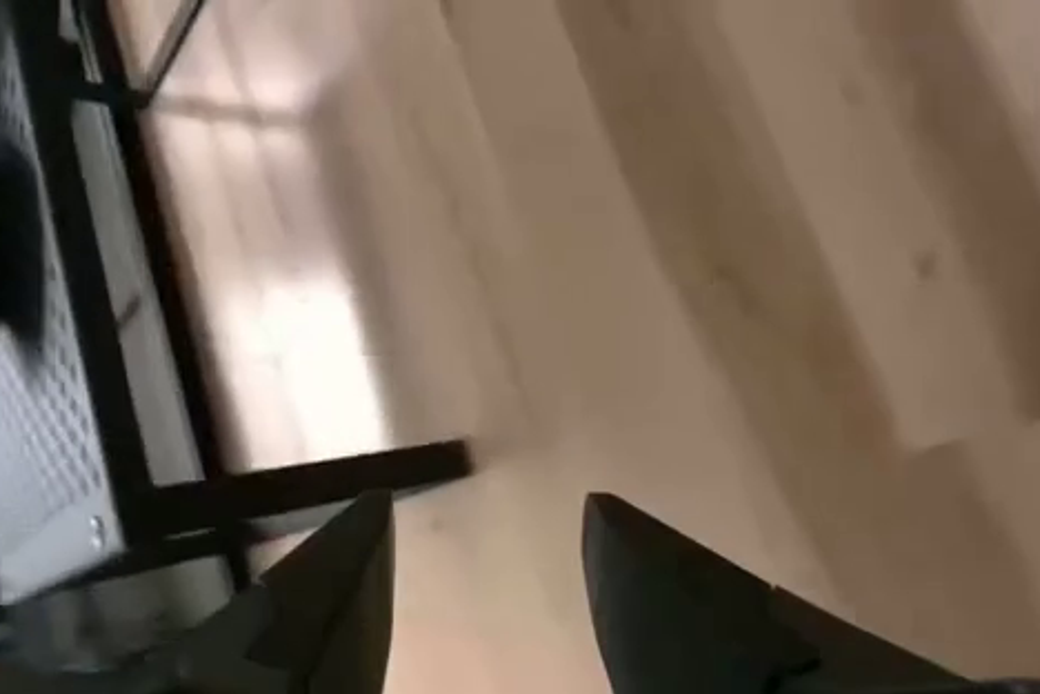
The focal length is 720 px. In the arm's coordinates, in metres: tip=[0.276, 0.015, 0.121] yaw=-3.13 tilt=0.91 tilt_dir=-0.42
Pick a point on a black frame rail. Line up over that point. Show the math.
Black frame rail: pixel (307, 477)
Spot straight below the gripper: (829, 473)
Offset right in the image ≈ -0.135 m
Offset up in the image ≈ -0.005 m
Image right, in the arm's axes = (cos(yaw), sin(yaw)) = (cos(-3.13), sin(-3.13)) = (-1.000, -0.012)
Image up, in the arm's axes = (-sin(yaw), cos(yaw)) = (0.012, -1.000)
Move = offset right * image right + offset up * image up = -0.135 * (-1.000, -0.012) + (-0.005) * (0.012, -1.000) = (0.135, 0.007) m
New position = tip + move = (0.276, 0.015) + (0.135, 0.007) = (0.411, 0.022) m
Length of the move = sqrt(0.135^2 + 0.007^2) = 0.135 m
Lined up already (within 0.02 m)? 0.135 >= 0.02, so no
